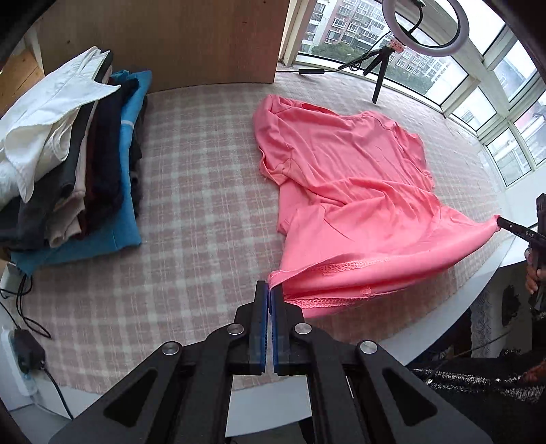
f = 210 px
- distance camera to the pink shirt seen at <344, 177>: 32.0 centimetres
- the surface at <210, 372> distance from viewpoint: 5.3 centimetres
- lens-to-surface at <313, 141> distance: 35.0 centimetres
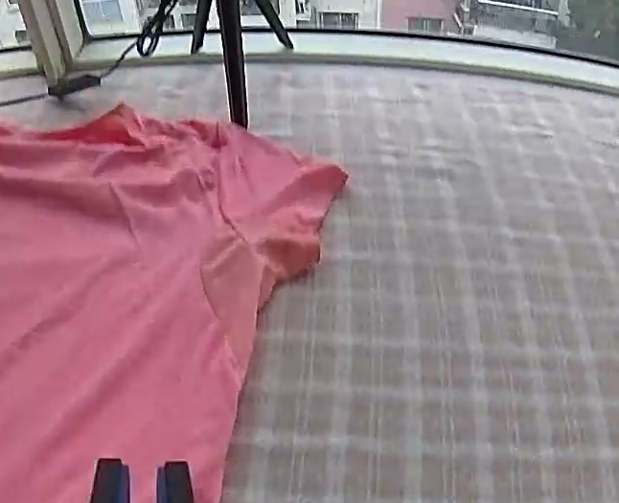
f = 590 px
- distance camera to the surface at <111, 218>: 47.5 centimetres
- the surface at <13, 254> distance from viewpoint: 44.4 centimetres
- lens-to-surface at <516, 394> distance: 38.7 centimetres
